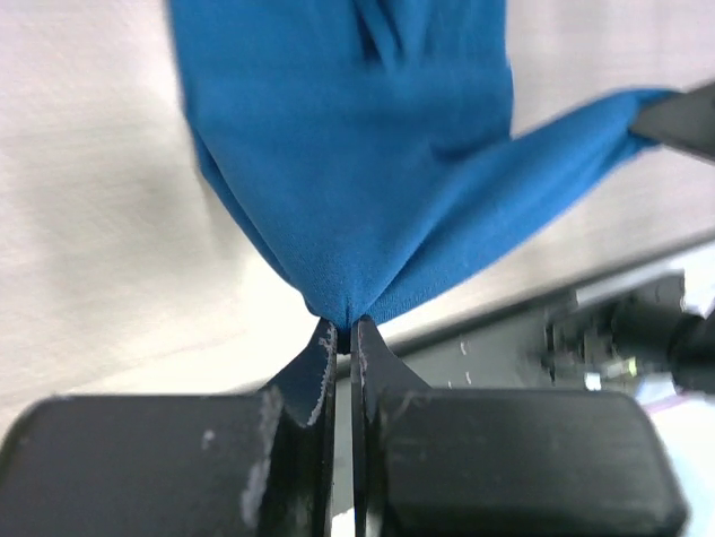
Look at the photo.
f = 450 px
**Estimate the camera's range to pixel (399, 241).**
about 165 millimeters

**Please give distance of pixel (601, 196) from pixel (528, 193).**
about 262 millimeters

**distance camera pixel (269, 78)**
about 260 millimeters

